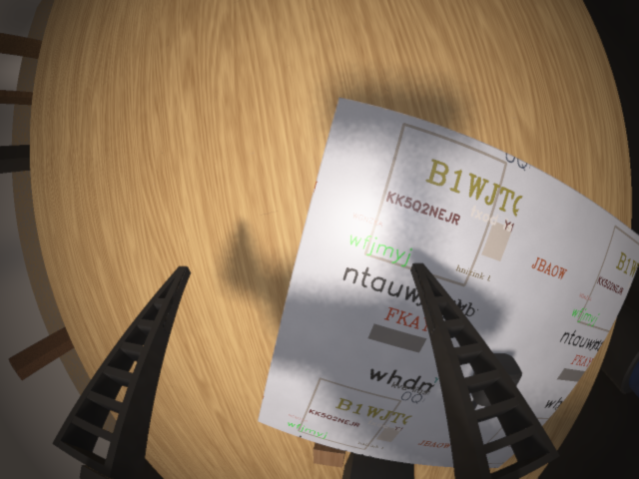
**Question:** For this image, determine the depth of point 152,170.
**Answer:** About 8.0 inches

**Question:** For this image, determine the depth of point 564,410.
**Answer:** About 6.5 inches

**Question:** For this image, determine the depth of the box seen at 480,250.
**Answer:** About 5.0 inches

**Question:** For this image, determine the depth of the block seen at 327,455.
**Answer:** About 7.7 inches

